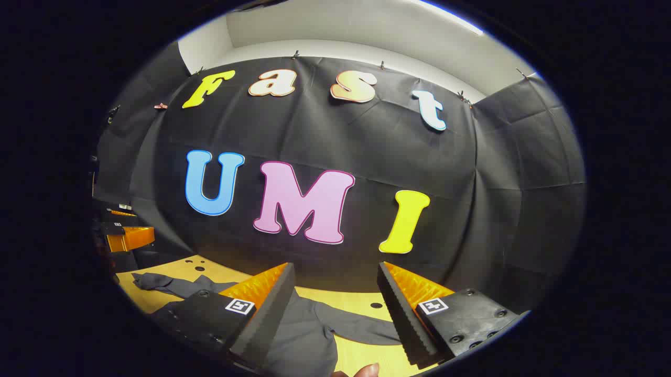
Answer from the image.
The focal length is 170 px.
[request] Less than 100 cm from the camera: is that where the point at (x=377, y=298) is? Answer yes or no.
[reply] Yes
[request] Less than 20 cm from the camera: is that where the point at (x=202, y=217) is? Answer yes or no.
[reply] No
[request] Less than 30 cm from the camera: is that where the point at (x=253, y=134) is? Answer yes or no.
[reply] No
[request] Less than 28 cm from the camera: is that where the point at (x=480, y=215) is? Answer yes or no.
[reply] No
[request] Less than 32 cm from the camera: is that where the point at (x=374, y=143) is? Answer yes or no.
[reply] No
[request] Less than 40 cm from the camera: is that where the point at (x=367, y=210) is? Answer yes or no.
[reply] No
